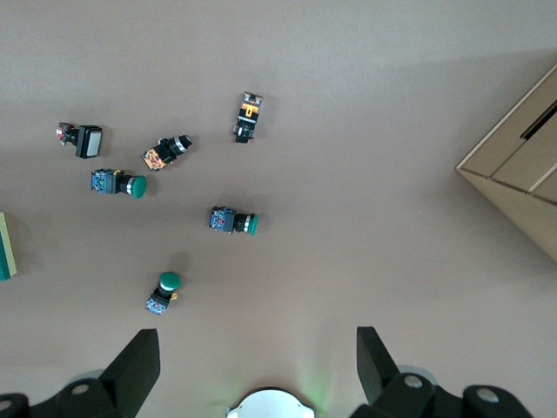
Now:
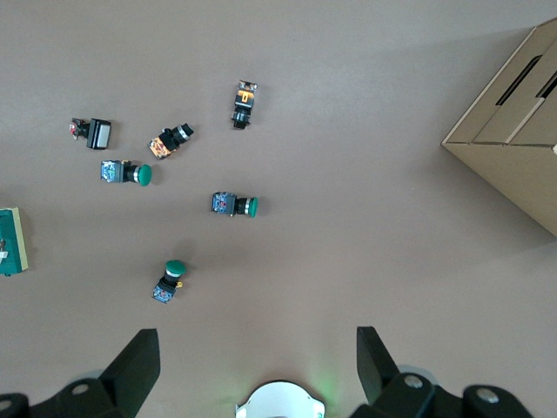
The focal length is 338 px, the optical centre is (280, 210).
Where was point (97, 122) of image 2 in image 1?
[86, 129]
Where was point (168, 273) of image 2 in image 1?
[162, 286]
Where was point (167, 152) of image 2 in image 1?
[163, 165]
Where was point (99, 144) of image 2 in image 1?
[89, 153]
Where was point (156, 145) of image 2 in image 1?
[151, 157]
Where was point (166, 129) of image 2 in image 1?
[162, 140]
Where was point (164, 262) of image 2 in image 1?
[159, 274]
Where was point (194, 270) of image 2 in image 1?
[190, 282]
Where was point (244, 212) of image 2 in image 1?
[244, 229]
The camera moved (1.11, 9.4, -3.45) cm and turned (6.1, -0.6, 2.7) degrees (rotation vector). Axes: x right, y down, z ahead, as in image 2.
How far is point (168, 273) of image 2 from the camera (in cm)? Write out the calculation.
In image 1: (162, 286)
Lens distortion: small
Without the rotation = (162, 286) rotated by (-6.1, 0.6, -2.7) degrees = (167, 330)
Disparity in y = 330 - 273 = 57 px
Pixels from centre = 330 - 210 = 120 px
Depth = (focal length · move down - pixels from centre · move ahead) / disparity = (338 · 9.4 - 120 · (-3.45)) / 57 = (3177.2 - (-414)) / 57 = 3591.2 / 57 = 63.0 cm
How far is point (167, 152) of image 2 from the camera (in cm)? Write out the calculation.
In image 1: (163, 165)
Lens distortion: small
Without the rotation = (163, 165) rotated by (-6.1, 0.6, -2.7) degrees = (167, 207)
Disparity in y = 207 - 152 = 55 px
Pixels from centre = 207 - 210 = -3 px
Depth = (focal length · move down - pixels from centre · move ahead) / disparity = (338 · 9.4 - (-3) · (-3.45)) / 55 = (3177.2 - 10.35) / 55 = 3166.85 / 55 = 57.6 cm
